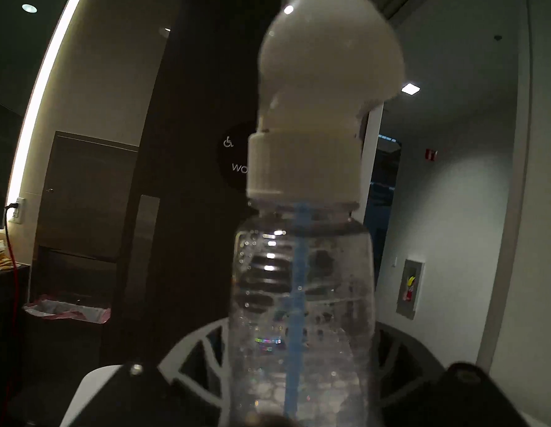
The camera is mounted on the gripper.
Pixel (432, 330) appears at a camera distance of 2.72 meters.
In the real scene, pixel (50, 311) and pixel (96, 157) are separated by 0.73 meters, point to point.
Of pixel (488, 83) and pixel (499, 371), the more remote from the camera is pixel (488, 83).
The distance between the lens and pixel (35, 166) is 1.31 meters.
By my estimate, pixel (96, 157) is 1.35 meters from the camera.
